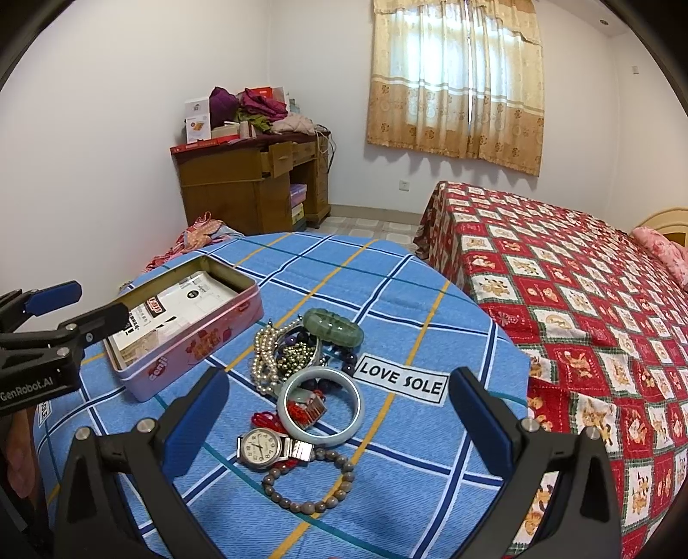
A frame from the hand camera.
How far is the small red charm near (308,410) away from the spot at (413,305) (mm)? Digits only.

190

